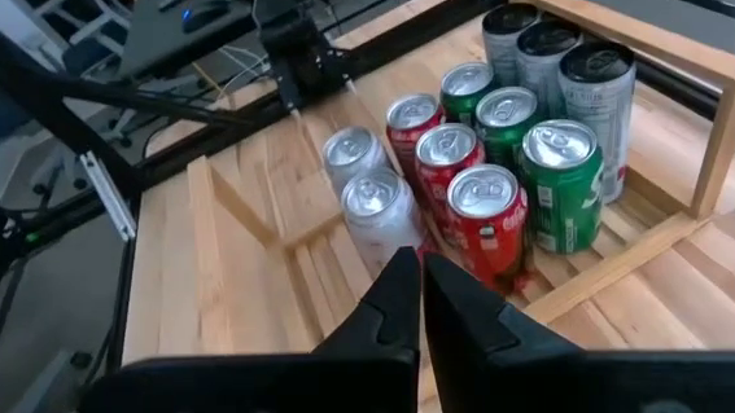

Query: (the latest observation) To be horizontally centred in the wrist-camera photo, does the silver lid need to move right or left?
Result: Left
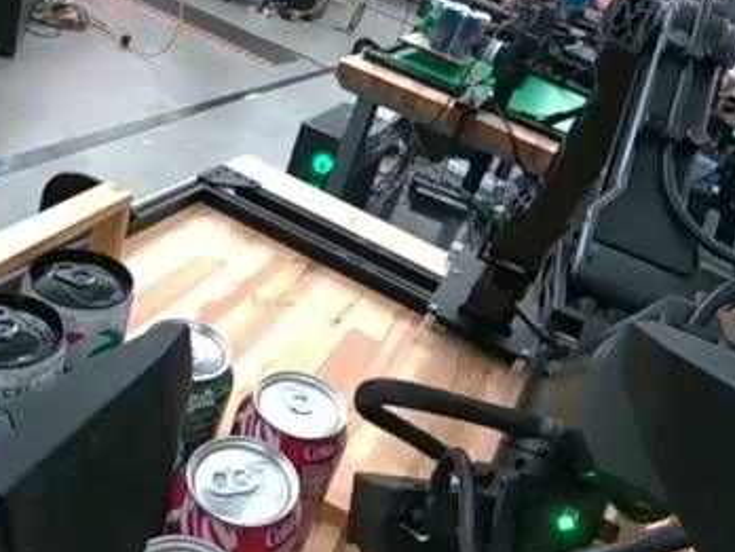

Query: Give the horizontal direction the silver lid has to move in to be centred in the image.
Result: Right
